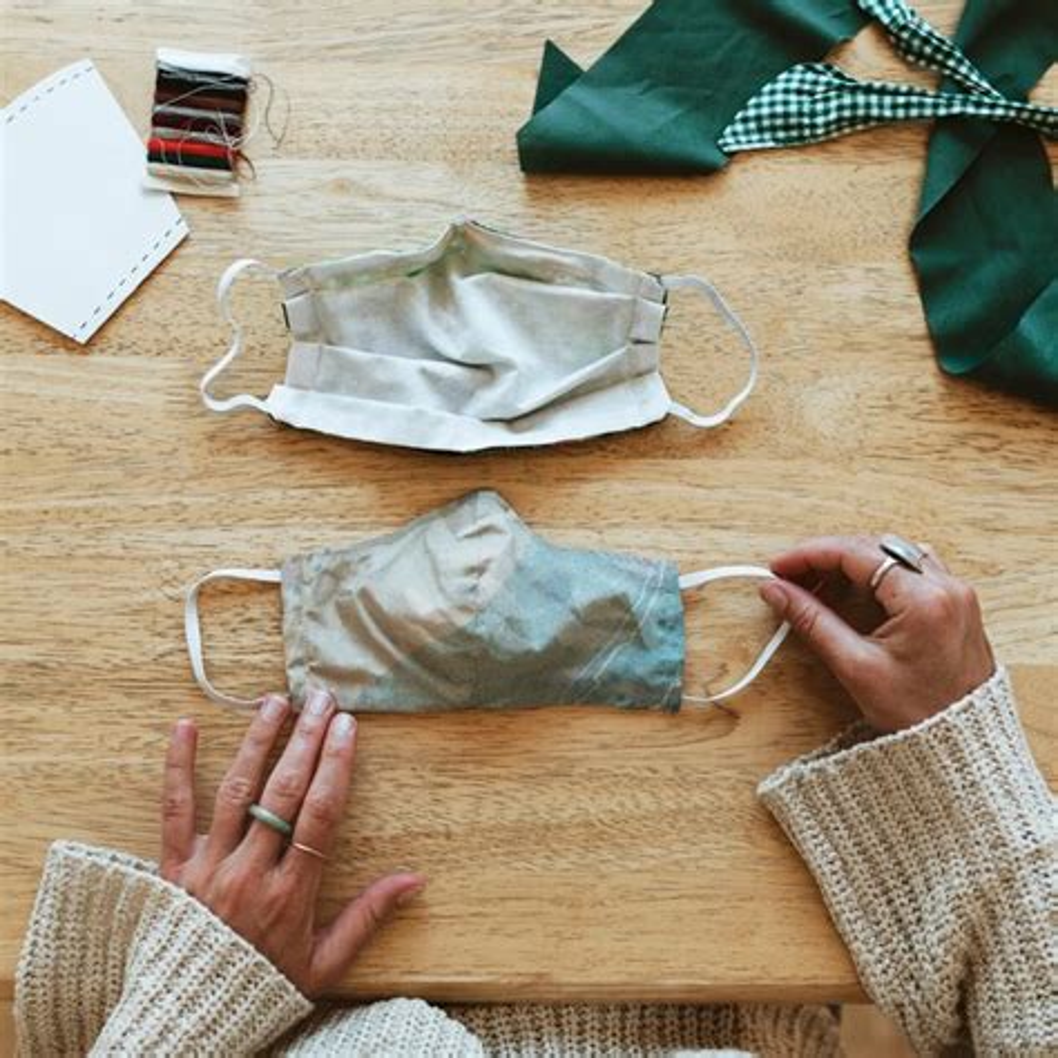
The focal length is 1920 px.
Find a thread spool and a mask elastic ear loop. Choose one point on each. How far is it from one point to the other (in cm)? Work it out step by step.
Thread spool: pixel (202, 121), depth ≈ 106.2 cm
Mask elastic ear loop: pixel (235, 340), depth ≈ 105.4 cm
Offset across the image ≈ 12.3 cm
Depth offset = 106.2 - 105.4 = 0.8 cm
Total distance = sqrt(offset across the image^2 + depth offset^2) = sqrt(12.3^2 + 0.8^2) = 12.3 cm
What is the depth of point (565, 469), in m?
1.056
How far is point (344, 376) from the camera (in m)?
1.050
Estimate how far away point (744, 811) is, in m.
1.026
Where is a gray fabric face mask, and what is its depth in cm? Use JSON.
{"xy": [481, 621], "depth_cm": 101.9}
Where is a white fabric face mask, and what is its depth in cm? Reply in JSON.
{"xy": [474, 347], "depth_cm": 104.6}
